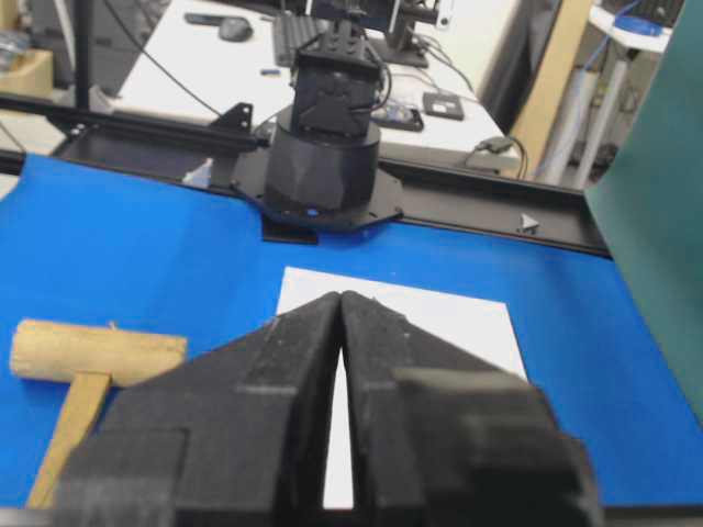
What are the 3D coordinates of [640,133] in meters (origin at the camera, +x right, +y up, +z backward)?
(0.333, 0.160, -0.808)

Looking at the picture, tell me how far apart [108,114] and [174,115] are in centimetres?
13.4

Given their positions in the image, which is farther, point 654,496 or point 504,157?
point 504,157

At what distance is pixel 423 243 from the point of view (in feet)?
2.579

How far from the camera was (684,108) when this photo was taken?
0.714m

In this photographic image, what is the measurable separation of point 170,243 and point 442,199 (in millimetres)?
349

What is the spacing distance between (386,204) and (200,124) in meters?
0.355

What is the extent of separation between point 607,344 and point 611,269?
160 mm

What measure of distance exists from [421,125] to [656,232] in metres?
0.481

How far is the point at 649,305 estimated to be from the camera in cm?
71.0

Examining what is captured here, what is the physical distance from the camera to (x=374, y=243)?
767mm

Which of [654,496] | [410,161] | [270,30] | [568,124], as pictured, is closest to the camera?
[654,496]

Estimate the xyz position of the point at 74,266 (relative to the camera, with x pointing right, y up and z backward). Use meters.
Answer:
(-0.243, 0.008, -0.637)

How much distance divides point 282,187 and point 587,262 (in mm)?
353

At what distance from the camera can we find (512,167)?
1094 mm

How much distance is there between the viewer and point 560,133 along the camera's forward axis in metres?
1.978

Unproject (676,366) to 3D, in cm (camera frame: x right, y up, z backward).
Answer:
(29.7, -8.3, -64.3)

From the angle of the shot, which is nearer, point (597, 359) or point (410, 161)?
point (597, 359)

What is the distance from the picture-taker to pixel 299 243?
73.4cm

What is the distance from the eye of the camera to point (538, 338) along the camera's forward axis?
2.166ft

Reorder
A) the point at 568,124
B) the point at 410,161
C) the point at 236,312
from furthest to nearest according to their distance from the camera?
the point at 568,124 → the point at 410,161 → the point at 236,312

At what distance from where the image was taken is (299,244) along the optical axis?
28.93 inches

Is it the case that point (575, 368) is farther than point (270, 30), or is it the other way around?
point (270, 30)
